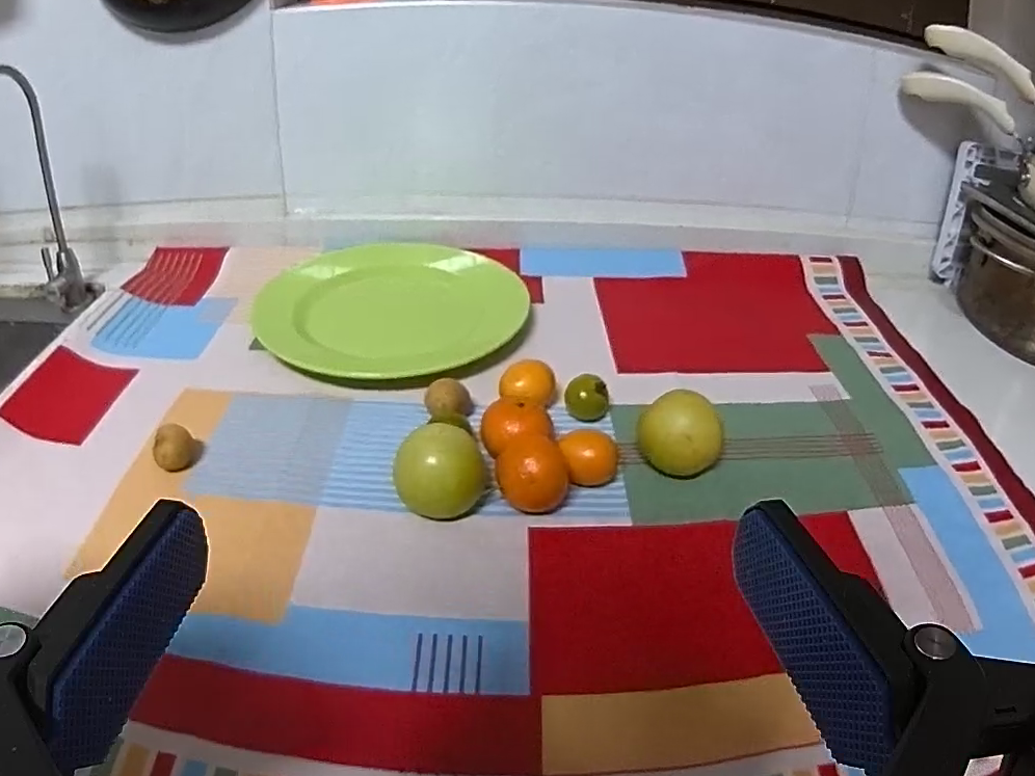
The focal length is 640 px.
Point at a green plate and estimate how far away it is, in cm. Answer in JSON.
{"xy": [371, 313], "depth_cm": 51.2}
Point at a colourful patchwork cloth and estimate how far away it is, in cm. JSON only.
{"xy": [499, 725], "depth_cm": 21.7}
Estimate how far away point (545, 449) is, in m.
0.322
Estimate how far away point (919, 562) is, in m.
0.269
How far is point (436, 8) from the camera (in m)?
0.521
